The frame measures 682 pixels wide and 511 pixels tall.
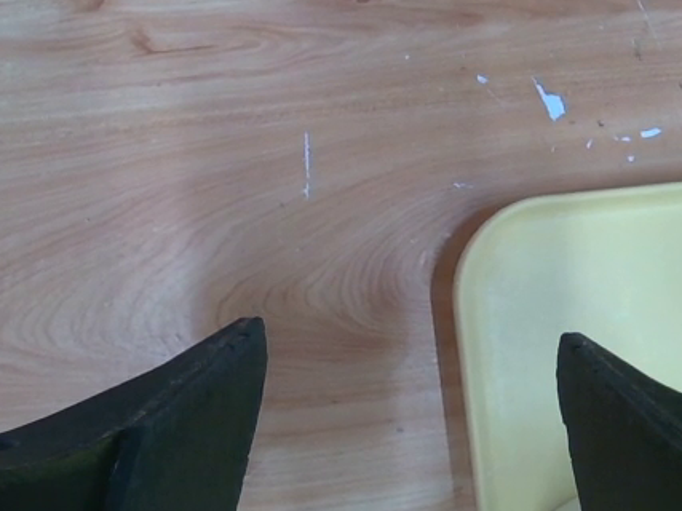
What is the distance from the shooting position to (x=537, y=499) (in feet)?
0.715

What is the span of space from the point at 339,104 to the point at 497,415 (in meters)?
0.123

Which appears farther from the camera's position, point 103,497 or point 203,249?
point 203,249

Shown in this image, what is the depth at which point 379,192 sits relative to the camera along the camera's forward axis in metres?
0.219

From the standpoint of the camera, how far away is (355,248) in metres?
0.218

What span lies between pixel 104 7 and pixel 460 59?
12.1 centimetres

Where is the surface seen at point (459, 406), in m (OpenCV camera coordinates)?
(0.043, 0.054, 0.220)

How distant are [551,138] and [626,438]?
15.3cm

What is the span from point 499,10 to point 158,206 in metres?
0.139

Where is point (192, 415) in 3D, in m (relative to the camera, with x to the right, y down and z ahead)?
(-0.024, 0.026, 0.104)

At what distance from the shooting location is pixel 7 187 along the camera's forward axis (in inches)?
8.22

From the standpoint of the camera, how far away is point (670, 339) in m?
0.225

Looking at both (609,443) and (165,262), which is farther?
(165,262)

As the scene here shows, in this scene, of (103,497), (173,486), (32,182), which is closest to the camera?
(103,497)

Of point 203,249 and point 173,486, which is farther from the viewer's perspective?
point 203,249

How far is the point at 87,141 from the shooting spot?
21.1 cm

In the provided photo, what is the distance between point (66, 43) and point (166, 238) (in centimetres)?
7.0

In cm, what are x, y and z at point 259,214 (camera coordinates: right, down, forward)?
(-2.7, -1.4, 21.6)

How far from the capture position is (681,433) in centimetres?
8.0

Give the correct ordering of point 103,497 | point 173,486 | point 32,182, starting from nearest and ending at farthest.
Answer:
point 103,497 → point 173,486 → point 32,182

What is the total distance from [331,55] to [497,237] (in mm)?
86

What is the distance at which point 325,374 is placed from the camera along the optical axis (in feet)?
0.709

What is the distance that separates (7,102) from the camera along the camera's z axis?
0.687 ft
